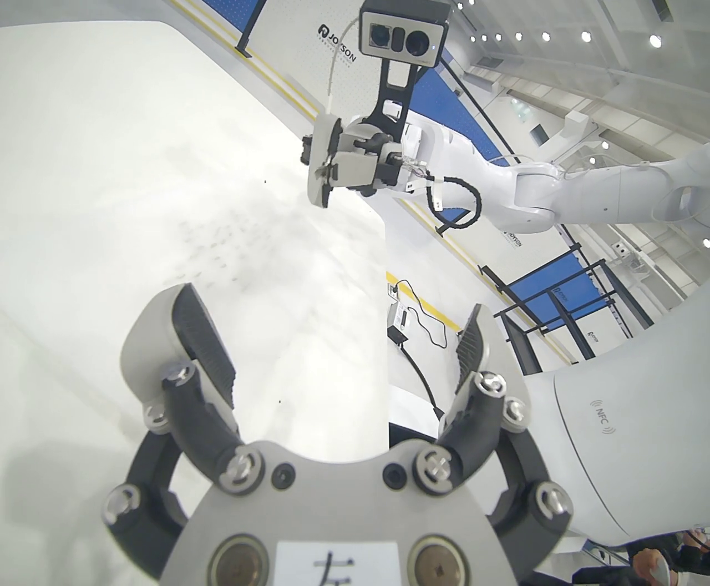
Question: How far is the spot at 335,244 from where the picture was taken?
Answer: The spot at 335,244 sits 44.1 cm from the camera.

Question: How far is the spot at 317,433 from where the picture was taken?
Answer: The spot at 317,433 sits 25.3 cm from the camera.

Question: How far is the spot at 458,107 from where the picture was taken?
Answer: The spot at 458,107 sits 251.1 cm from the camera.

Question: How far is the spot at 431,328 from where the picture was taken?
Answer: The spot at 431,328 sits 208.0 cm from the camera.

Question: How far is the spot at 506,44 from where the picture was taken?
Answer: The spot at 506,44 sits 519.9 cm from the camera.

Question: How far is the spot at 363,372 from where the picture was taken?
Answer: The spot at 363,372 sits 34.0 cm from the camera.

